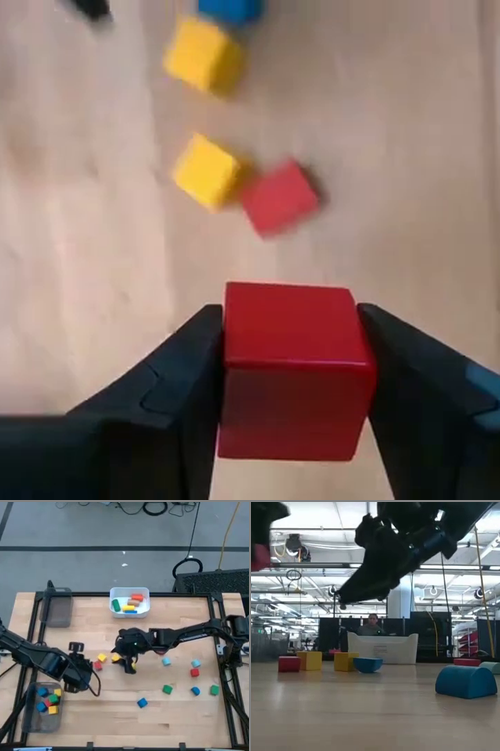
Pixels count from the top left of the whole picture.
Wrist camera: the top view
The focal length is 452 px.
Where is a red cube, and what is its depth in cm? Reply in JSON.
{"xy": [293, 368], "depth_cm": 8.5}
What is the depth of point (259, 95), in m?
0.26
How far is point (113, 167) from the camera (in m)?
0.30
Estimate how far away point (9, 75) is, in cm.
32.3
